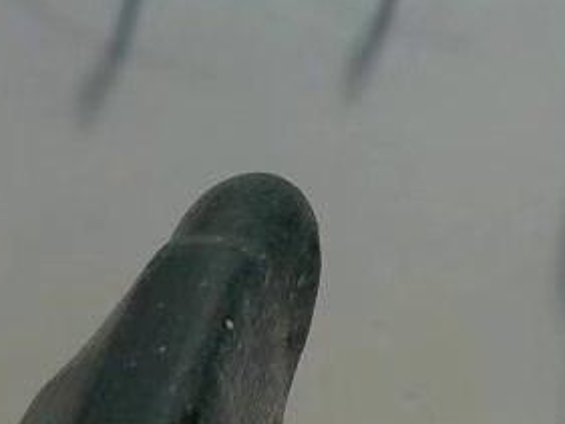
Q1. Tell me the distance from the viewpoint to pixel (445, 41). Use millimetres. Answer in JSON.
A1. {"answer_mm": 195}

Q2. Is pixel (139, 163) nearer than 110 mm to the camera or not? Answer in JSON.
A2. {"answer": false}

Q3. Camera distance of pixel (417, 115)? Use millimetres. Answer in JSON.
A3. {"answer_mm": 200}

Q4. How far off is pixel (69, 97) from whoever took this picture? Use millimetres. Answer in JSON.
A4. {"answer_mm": 196}

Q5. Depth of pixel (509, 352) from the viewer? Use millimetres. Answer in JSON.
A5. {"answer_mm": 223}

